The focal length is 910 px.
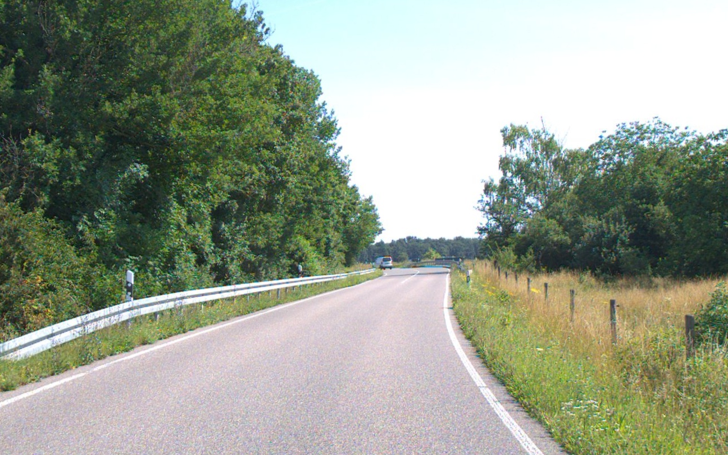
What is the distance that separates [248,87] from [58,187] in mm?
7076

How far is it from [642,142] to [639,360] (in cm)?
7084

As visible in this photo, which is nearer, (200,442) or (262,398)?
(200,442)

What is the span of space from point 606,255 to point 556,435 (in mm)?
62321

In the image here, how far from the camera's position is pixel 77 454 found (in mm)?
6980

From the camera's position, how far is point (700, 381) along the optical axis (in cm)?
1034

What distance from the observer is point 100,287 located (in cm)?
2050

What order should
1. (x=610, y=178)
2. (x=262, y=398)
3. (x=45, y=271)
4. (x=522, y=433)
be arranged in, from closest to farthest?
(x=522, y=433), (x=262, y=398), (x=45, y=271), (x=610, y=178)

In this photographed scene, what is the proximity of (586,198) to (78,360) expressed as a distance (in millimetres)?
70791

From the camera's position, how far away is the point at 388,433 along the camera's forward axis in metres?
8.06

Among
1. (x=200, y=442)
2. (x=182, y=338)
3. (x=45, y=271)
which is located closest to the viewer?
(x=200, y=442)

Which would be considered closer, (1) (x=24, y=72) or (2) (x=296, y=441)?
(2) (x=296, y=441)

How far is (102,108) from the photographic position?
66.7 feet

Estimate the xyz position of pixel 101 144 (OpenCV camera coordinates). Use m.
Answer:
(-6.07, -1.85, 20.80)

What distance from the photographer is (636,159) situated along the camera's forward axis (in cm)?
7722

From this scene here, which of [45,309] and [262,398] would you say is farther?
[45,309]

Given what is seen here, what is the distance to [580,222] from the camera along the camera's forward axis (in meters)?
75.4

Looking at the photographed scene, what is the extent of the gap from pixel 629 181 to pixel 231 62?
6001cm

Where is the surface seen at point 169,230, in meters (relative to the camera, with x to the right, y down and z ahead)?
(-5.69, 0.07, 26.29)

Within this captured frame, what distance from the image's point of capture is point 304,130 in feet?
149

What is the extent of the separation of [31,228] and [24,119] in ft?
8.65

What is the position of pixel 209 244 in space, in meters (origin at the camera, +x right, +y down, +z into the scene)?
(-5.58, 0.59, 32.46)

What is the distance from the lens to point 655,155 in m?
77.1
